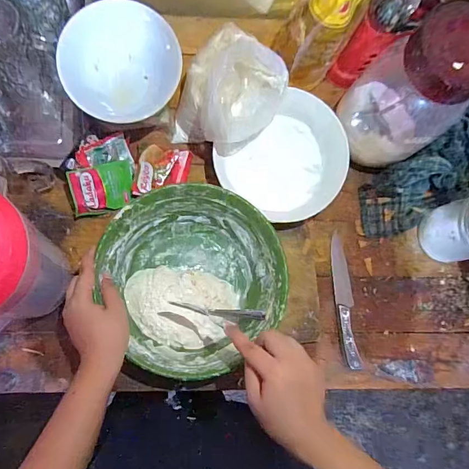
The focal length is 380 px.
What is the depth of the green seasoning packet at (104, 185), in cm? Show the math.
Edges: (68, 191), (133, 178)
Physical size across the view ≈ 9.6 cm
Apparent size = √((133 - 68)² + (191 - 178)²) = 66 px
Depth = focal length · physical size / apparent size = 380 · 9.6 / 66 = 55.3 cm
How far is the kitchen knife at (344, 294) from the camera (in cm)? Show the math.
Edges: (334, 233), (353, 370)
Physical size across the view ≈ 21.0 cm
Apparent size = √((353 - 334)² + (370 - 233)²) = 138 px
Depth = focal length · physical size / apparent size = 380 · 21.0 / 138 = 57.8 cm
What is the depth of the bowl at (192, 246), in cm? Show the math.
Edges: (191, 183), (191, 382)
Physical size across the view ≈ 26.9 cm
Apparent size = 382 - 183 = 199 px
Depth = focal length · physical size / apparent size = 380 · 26.9 / 199 = 51.4 cm
